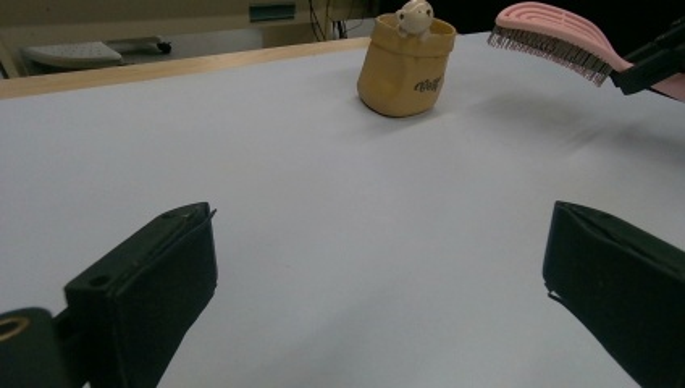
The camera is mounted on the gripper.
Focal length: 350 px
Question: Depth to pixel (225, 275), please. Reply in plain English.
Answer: Looks like 7.2 in.

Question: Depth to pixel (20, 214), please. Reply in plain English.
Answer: Looks like 7.8 in.

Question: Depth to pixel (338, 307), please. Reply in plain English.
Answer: Looks like 6.9 in.

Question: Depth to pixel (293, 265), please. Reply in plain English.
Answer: Looks like 7.6 in.

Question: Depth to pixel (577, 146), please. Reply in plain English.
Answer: Looks like 13.5 in.

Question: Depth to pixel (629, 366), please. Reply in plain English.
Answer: Looks like 2.7 in.

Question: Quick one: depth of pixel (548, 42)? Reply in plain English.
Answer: Roughly 13.0 in.

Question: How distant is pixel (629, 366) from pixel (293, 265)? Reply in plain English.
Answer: Somewhere around 5.9 in.

